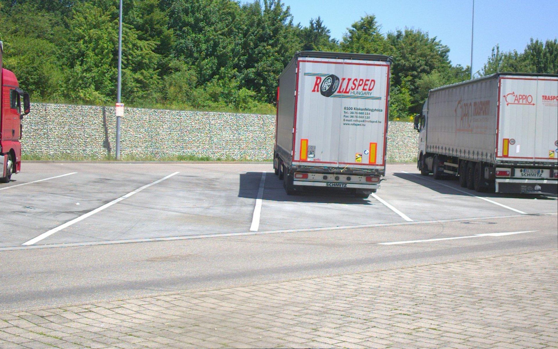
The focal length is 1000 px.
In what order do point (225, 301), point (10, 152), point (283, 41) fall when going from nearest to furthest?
point (225, 301)
point (10, 152)
point (283, 41)

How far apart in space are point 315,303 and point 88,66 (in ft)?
139

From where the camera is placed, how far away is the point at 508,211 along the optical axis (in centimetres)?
2643

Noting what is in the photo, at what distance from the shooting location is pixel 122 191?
27.2 metres

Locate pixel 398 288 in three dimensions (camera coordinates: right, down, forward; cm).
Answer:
(125, 119, 1021)

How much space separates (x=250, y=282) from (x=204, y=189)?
18.6 metres

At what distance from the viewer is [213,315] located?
8332mm

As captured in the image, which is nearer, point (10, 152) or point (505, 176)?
point (10, 152)

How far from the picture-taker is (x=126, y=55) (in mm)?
52237

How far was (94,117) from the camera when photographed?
157 feet

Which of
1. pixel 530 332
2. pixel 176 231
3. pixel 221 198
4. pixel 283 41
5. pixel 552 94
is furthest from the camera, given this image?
pixel 283 41

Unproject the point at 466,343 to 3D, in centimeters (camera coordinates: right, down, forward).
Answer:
(144, 130, 754)

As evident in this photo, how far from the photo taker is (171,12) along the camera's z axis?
56860 mm

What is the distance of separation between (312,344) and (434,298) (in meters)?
2.61

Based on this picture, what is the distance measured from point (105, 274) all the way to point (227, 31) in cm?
4674

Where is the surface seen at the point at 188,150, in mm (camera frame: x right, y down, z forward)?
(-4573, -1034, 51366)

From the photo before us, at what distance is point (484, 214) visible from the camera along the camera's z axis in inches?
990

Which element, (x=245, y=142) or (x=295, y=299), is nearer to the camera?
(x=295, y=299)

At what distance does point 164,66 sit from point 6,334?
47.5 metres

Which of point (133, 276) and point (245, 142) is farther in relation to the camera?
point (245, 142)

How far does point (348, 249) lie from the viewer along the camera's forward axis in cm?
1544

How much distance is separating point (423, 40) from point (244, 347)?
221 ft

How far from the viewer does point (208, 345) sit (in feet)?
23.5
